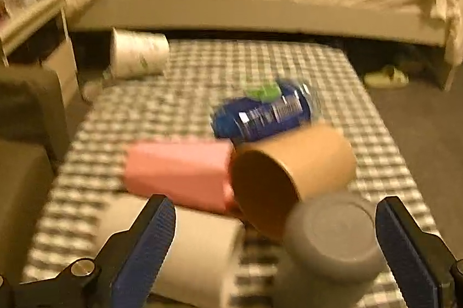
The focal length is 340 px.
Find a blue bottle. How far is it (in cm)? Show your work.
Pixel: (265, 110)
Edges: (212, 129), (309, 97)
Span in pixels = √((309 − 212)² + (129 − 97)²) = 102 px
Physical span ≈ 10.9 cm
Depth = focal length × physical span / span in pixels = 340 × 10.9 / 102 = 36.3 cm
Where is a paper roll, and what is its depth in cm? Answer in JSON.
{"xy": [136, 56], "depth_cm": 44.2}
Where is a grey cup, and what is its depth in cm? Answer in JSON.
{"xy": [327, 263], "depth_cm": 16.8}
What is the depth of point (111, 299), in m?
0.065
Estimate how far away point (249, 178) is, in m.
0.289
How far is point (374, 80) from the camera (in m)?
1.539
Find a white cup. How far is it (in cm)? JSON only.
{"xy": [193, 258], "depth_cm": 19.7}
